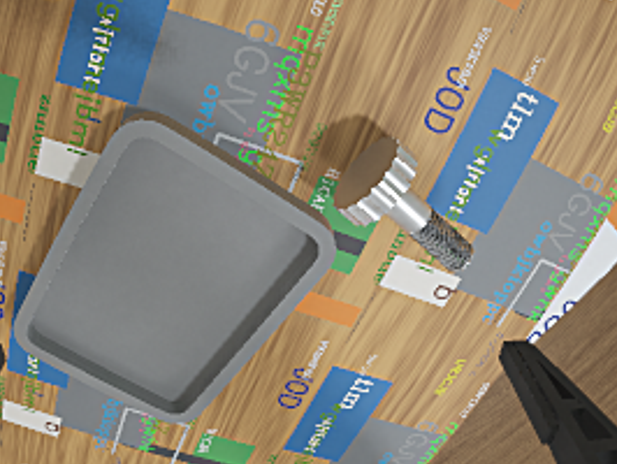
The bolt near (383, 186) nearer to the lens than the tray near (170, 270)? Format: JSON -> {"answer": true}
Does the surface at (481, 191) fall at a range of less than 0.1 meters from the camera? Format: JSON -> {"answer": false}
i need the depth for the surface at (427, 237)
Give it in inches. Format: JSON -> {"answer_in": 9.5}
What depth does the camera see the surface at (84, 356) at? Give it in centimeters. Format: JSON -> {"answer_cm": 28.5}
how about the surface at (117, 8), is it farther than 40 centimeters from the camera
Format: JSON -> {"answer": false}
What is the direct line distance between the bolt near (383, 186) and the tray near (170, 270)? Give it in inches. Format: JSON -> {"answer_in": 4.4}
